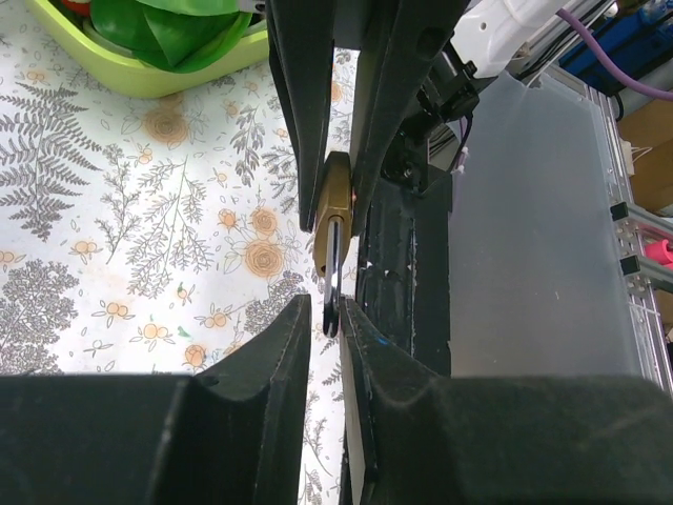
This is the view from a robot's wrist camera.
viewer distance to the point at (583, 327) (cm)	61.2
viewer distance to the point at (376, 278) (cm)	48.0
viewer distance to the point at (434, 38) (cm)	11.7
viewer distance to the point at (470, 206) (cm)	59.0
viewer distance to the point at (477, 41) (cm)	41.9
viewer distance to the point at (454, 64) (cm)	44.6
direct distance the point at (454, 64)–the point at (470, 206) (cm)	21.0
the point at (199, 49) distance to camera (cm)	36.5
